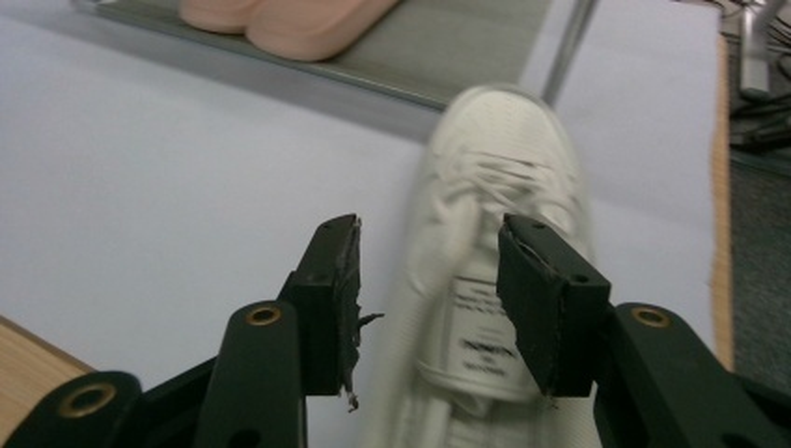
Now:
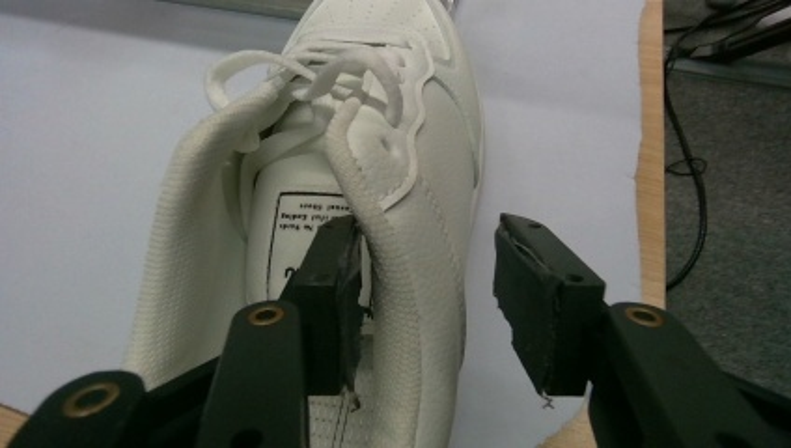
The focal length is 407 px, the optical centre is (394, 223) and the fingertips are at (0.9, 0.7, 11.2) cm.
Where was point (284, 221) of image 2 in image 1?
[458, 301]
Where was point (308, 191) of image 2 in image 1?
[477, 279]
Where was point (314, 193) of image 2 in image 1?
[481, 281]
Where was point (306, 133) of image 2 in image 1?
[480, 233]
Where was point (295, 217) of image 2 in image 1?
[468, 299]
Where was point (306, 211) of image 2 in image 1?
[477, 296]
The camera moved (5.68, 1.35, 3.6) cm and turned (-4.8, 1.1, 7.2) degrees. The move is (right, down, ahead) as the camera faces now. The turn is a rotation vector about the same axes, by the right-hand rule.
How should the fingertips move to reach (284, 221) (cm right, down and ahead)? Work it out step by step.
Match in image 1: (458, 301)
Lens distortion: small
With the camera's turn undone = (458, 301) rotated by (4.8, -1.1, -7.2) degrees = (456, 258)
Shift in x = 456 - 284 = 172 px
Pixels from centre = 456 - 394 = 62 px
Depth = (focal length * move right - pixels from centre * move ahead) / shift = (407 * 5.68 - 62 * 3.6) / 172 = (2311.76 - 223.2) / 172 = 2088.56 / 172 = 12.1 cm
Right of the camera = (x - centre x) * depth / focal length = (284 - 394) * 12.1 / 407 = -3.3 cm
Down from the camera = (y - centre y) * depth / focal length = (221 - 223) * 12.1 / 407 = -0.1 cm
From the fingertips = (right, down, depth) - fingertips = (-3.3, -0.1, 12.1) - (0.9, 0.7, 11.2) = (-4.2, -0.8, 0.9) cm
Between the fingers? maybe
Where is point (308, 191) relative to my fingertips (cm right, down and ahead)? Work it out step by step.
Match in image 1: (477, 279)
Lens distortion: small
With the camera's turn undone = (477, 279) rotated by (4.8, -1.1, -7.2) degrees = (473, 234)
Shift in x = 473 - 308 = 165 px
Pixels from centre = 473 - 394 = 79 px
Depth = (focal length * move right - pixels from centre * move ahead) / shift = (407 * 5.68 - 79 * 3.6) / 165 = (2311.76 - 284.4) / 165 = 2027.36 / 165 = 12.3 cm
Right of the camera = (x - centre x) * depth / focal length = (308 - 394) * 12.3 / 407 = -2.6 cm
Down from the camera = (y - centre y) * depth / focal length = (191 - 223) * 12.3 / 407 = -1.0 cm
From the fingertips = (right, down, depth) - fingertips = (-2.6, -1.0, 12.3) - (0.9, 0.7, 11.2) = (-3.5, -1.7, 1.1) cm
Between the fingers? no
